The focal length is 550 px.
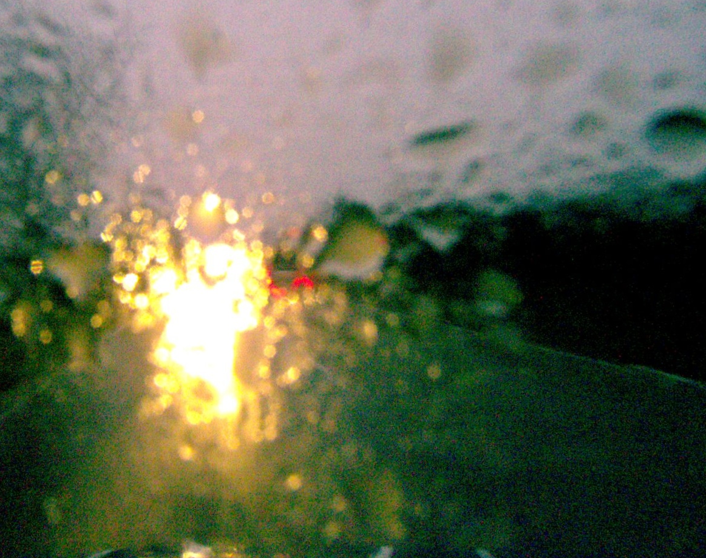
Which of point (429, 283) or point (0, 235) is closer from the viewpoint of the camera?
point (0, 235)

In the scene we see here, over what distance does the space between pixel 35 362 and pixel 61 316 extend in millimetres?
11808

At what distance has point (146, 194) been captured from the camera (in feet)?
177

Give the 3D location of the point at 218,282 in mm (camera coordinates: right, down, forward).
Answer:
(-6069, 144, 24117)

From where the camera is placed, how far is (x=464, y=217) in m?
26.9

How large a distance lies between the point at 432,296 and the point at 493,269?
2839 millimetres

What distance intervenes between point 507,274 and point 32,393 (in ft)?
55.5

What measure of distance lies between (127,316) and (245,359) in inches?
401

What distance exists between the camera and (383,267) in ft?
115

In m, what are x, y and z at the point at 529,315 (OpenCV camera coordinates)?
(4.45, 0.97, 16.87)

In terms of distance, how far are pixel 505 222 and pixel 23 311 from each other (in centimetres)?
1749

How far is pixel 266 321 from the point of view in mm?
16004

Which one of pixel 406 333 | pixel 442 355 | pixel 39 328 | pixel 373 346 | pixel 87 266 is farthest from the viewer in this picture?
pixel 87 266

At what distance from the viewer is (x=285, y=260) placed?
71013mm

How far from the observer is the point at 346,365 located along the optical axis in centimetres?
941

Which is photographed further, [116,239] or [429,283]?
[116,239]

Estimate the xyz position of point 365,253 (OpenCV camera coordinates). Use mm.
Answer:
(436, -1601, 36378)

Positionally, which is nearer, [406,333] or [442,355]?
[442,355]

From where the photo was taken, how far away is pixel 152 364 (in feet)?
29.7

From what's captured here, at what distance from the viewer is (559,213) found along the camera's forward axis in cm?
1988

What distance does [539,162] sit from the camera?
2422 mm

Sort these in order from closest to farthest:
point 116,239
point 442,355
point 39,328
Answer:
1. point 442,355
2. point 39,328
3. point 116,239

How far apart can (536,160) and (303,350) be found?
8795mm
